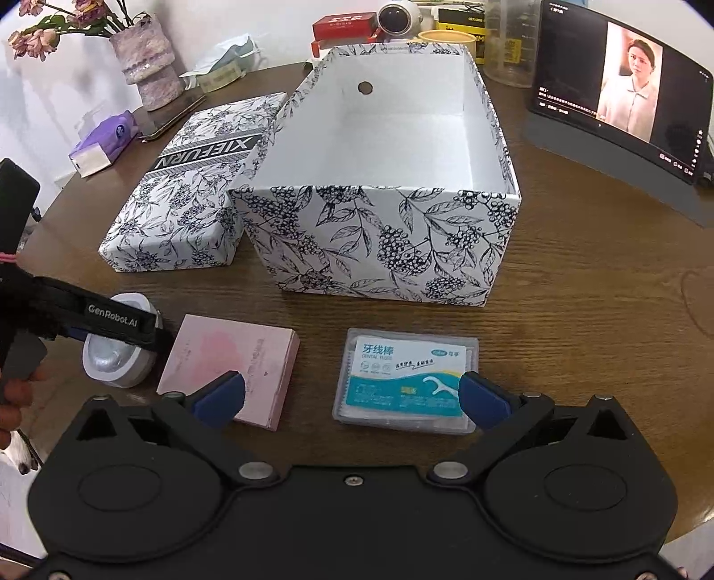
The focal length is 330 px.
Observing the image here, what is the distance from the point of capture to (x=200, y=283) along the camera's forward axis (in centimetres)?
25.8

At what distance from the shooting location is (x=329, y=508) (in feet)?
0.163

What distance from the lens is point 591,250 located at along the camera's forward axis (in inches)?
9.13

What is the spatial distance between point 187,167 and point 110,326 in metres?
0.200

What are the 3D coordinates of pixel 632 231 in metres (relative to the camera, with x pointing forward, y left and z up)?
(0.236, -0.262, 0.077)

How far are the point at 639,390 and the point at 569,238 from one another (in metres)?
0.138

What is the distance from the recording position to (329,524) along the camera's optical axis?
4.6 centimetres

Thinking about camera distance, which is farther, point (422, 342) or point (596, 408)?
point (422, 342)

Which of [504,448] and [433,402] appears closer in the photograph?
[504,448]

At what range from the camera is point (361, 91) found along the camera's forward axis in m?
0.313

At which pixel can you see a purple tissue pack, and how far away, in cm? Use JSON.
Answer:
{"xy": [104, 142], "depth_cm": 38.6}

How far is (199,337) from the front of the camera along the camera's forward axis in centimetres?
21.0

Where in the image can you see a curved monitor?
[620, 84]

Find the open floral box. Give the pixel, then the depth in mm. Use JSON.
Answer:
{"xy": [383, 241], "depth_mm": 173}

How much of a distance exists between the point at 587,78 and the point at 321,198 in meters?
0.391

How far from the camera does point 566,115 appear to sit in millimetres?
311

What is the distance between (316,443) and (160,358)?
140mm

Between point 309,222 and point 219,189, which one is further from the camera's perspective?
point 219,189

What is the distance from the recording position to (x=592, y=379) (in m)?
0.186

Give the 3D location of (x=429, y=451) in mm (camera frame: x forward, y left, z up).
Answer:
(180, -40, -82)
